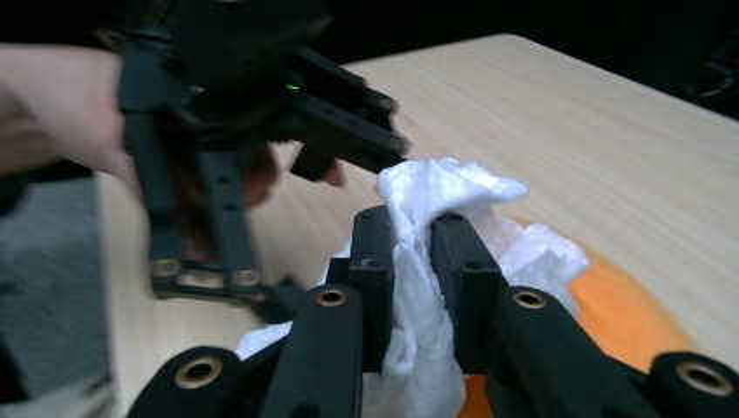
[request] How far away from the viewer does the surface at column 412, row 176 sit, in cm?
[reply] Measured from the camera, the surface at column 412, row 176 is 11.8 cm away.
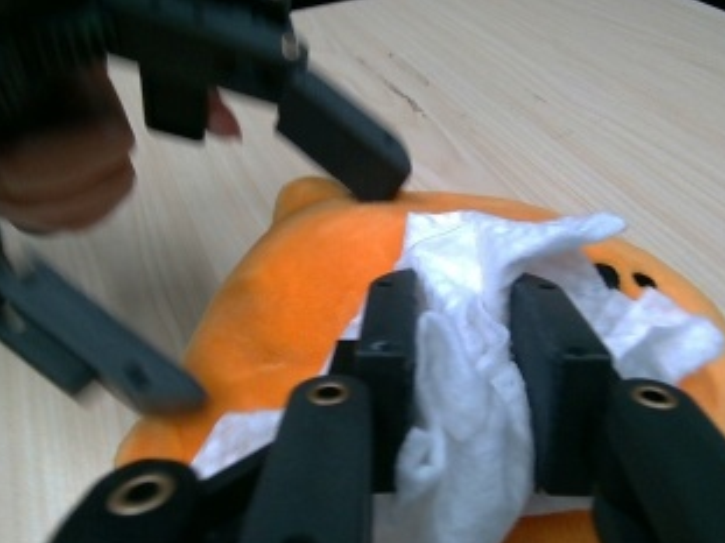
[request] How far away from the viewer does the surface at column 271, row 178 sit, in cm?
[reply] Measured from the camera, the surface at column 271, row 178 is 28.9 cm away.
